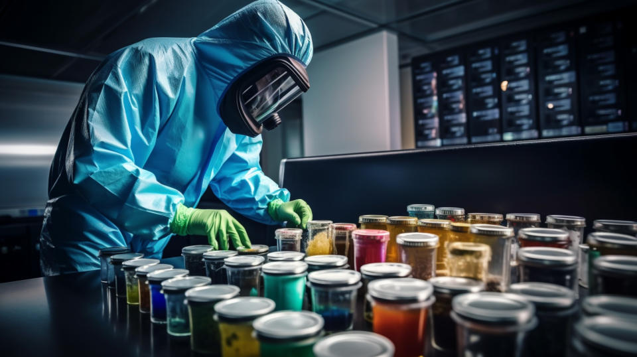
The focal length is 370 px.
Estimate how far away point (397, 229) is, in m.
0.973
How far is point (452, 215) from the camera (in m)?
1.112
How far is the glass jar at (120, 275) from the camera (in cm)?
96.7
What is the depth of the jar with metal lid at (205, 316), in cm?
61.8
